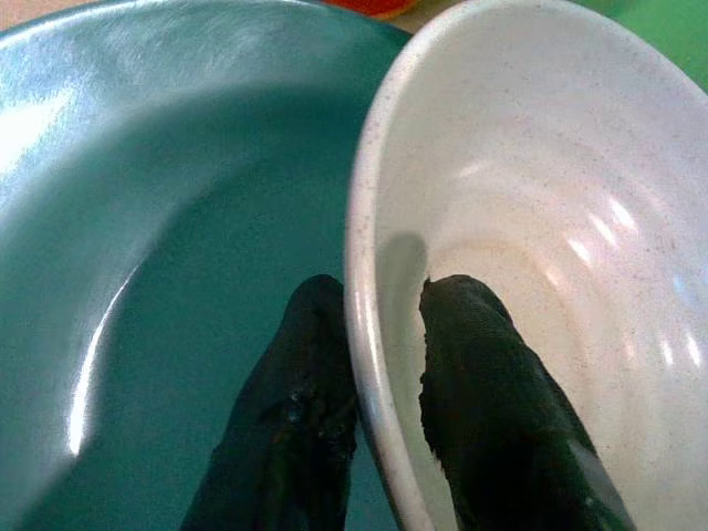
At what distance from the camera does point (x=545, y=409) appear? It's about 0.061 meters away.
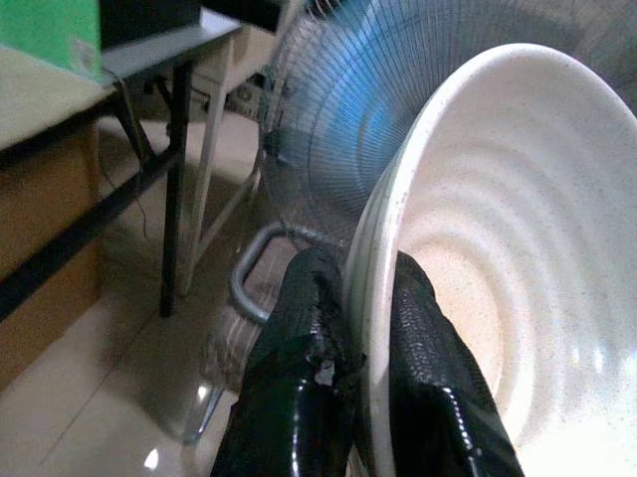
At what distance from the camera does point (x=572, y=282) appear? It's about 0.150 meters away.
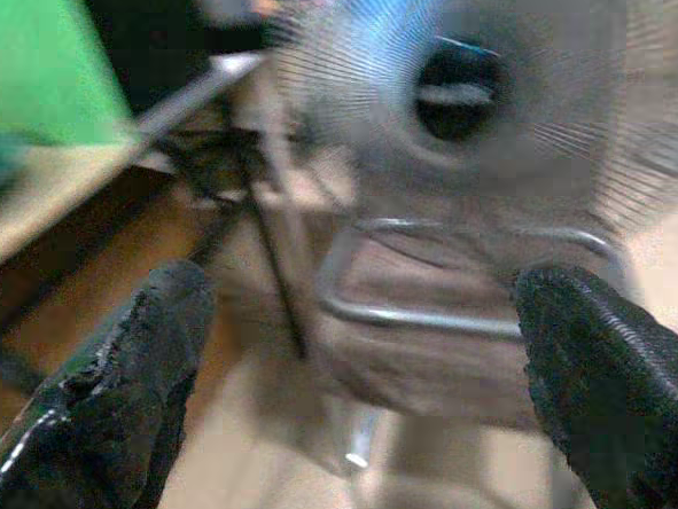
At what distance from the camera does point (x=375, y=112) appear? It's about 0.489 meters away.
